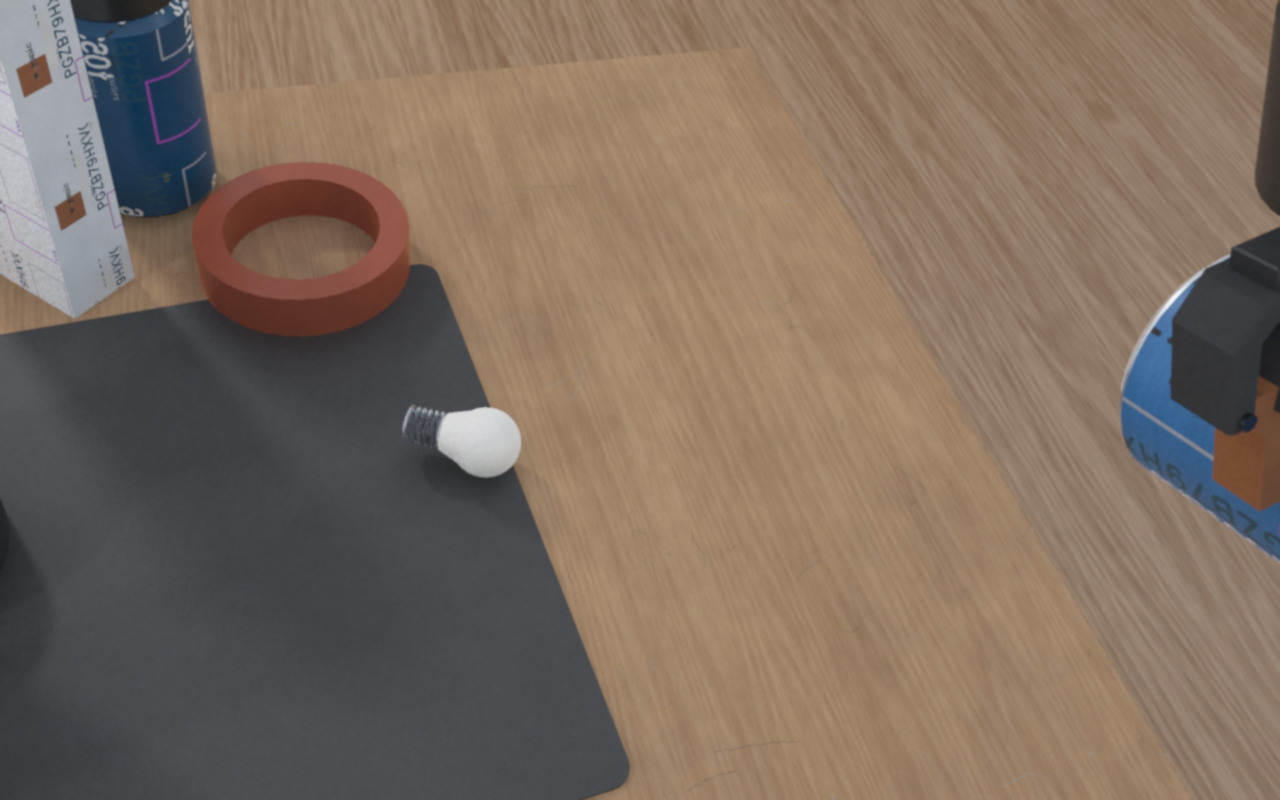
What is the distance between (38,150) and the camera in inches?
23.30

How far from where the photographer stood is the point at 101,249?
2.141 feet

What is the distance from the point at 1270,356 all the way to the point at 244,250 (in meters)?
0.520

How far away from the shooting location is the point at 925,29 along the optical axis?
242.4 cm

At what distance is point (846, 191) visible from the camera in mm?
2090

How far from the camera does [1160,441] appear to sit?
0.383 m

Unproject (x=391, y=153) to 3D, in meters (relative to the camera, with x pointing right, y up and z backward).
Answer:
(-0.138, 0.137, -0.768)

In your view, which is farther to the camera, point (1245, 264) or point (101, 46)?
point (101, 46)

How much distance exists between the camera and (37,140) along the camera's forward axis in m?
0.589

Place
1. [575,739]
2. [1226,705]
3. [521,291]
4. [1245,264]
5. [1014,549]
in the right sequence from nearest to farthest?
[1245,264] → [575,739] → [1014,549] → [521,291] → [1226,705]

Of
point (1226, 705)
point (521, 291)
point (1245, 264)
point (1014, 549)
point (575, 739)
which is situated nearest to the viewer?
point (1245, 264)

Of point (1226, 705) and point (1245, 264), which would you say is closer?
point (1245, 264)

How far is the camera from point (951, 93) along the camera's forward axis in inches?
90.38

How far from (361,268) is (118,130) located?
0.135 meters

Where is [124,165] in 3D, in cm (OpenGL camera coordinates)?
(-25.4, 11.5, -68.1)

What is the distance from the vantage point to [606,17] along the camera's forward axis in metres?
2.356

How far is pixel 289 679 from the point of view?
0.538 m

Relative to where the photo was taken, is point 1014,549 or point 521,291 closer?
point 1014,549

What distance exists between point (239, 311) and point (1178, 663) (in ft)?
4.097

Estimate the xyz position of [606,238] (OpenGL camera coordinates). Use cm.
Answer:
(-1.8, 8.6, -73.5)

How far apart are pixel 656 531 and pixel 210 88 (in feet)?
5.697

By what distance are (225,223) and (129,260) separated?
0.160ft

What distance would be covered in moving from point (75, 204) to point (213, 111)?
0.562 ft
